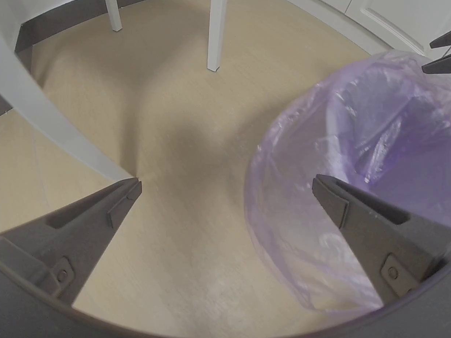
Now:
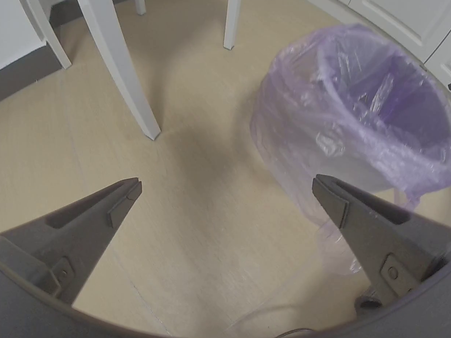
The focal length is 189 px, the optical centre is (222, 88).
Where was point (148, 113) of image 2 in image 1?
[114, 168]
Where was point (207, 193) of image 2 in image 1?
[189, 249]
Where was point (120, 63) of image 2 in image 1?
[58, 132]
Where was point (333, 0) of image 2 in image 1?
[327, 8]
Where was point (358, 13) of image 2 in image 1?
[355, 21]
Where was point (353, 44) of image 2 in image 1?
[367, 86]
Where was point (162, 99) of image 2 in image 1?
[136, 137]
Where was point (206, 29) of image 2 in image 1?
[188, 47]
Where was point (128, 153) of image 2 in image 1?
hidden
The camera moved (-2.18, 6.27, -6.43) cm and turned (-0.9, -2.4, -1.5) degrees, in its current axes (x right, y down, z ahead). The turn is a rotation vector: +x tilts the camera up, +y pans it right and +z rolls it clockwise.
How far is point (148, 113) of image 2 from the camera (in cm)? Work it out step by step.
Match in image 1: (114, 168)
Lens distortion: too large to triangulate
Estimated depth ≈ 30.3 cm
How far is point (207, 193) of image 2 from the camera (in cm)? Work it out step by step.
Match in image 1: (189, 249)
Lens distortion: too large to triangulate
Estimated depth ≈ 30.9 cm
